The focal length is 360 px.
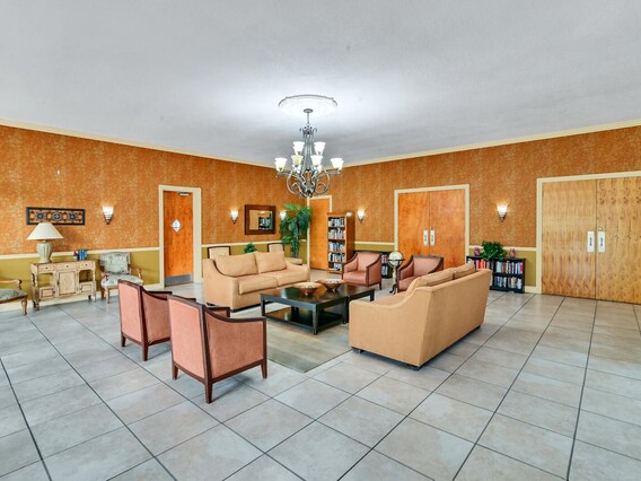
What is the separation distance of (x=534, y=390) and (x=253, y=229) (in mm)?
7582

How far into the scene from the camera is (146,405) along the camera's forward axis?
274 cm

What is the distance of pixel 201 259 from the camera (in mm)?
8426

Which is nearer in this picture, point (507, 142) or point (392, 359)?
point (392, 359)

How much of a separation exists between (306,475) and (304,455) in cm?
18

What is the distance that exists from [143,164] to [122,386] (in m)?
5.48

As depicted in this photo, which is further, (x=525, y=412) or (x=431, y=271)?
(x=431, y=271)

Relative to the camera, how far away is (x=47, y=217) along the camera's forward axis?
6044 mm

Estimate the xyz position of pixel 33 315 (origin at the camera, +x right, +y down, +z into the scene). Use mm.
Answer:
(-4442, 1159, 5348)

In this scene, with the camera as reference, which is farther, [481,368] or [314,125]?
[314,125]

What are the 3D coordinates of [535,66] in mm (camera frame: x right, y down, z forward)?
(2269, -1845, 3851)

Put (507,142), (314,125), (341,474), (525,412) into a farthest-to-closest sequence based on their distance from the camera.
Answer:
(507,142) → (314,125) → (525,412) → (341,474)

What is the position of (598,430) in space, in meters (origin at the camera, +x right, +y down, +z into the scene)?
(1.89, 1.29, 2.49)

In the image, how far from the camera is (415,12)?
2.84 metres

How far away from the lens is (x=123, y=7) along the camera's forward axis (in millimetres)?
2681

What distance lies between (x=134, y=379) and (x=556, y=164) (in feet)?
24.8

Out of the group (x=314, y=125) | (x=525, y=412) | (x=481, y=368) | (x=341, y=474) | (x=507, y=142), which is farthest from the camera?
(x=507, y=142)

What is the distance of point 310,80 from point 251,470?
12.2ft

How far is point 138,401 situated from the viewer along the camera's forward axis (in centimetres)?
280

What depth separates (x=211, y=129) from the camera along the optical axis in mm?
6042

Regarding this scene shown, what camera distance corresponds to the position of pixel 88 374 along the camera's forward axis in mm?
3302

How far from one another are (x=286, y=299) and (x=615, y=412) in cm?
329

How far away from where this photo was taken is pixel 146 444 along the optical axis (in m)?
2.26
